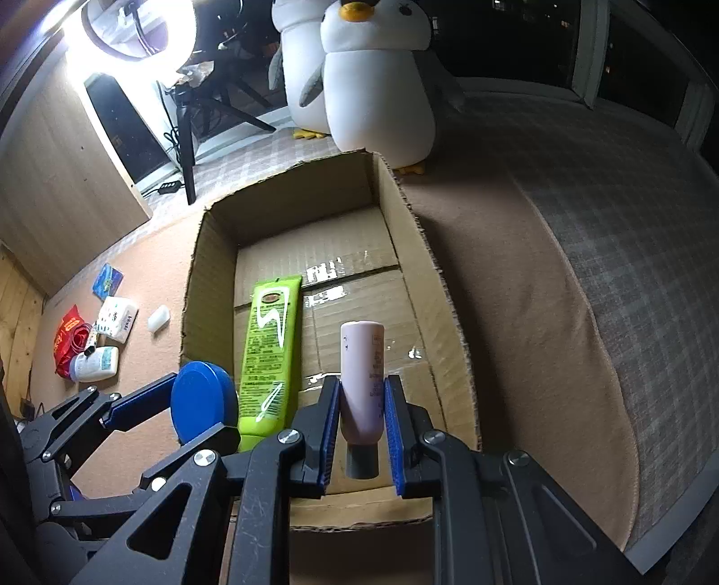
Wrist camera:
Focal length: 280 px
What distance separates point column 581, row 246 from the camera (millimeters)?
around 210 mm
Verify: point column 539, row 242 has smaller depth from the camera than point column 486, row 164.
yes
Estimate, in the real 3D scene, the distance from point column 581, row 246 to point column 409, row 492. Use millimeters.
around 280 mm
